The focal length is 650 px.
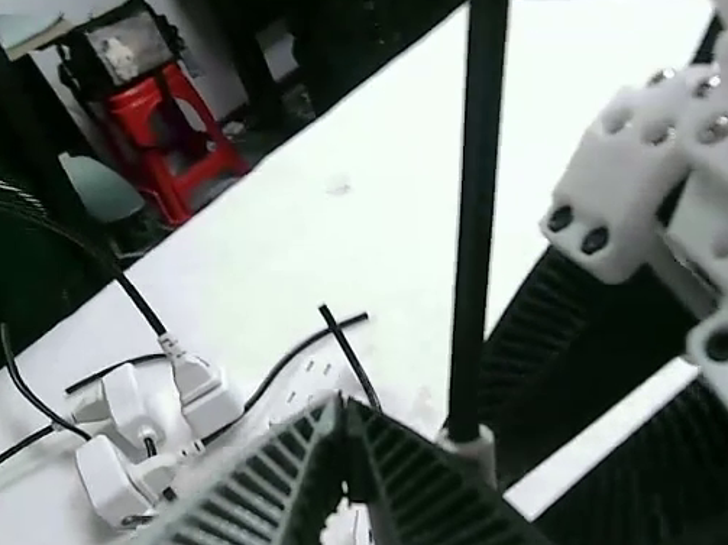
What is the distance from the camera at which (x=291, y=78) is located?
2.77 metres

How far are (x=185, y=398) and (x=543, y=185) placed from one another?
280 millimetres

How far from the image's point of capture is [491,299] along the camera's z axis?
393mm

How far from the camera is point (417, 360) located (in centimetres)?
37.6

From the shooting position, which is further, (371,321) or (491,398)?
(371,321)

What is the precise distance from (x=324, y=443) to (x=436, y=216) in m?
0.38

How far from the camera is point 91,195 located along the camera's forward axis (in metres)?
0.89

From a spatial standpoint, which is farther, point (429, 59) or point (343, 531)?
point (429, 59)

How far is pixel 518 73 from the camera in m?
0.61

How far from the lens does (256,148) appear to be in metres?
2.59

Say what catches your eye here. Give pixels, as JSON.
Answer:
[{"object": "black cord", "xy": [479, 184]}]

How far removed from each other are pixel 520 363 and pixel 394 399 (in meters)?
0.21

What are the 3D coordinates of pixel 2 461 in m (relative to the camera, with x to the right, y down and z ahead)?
(-0.225, 0.118, 0.415)

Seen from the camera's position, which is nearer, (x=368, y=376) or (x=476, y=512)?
(x=476, y=512)

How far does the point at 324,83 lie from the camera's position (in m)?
2.30

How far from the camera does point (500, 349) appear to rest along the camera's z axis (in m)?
0.15

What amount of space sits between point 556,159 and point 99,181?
67.7cm

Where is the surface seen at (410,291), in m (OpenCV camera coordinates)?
(0.030, 0.012, 0.425)
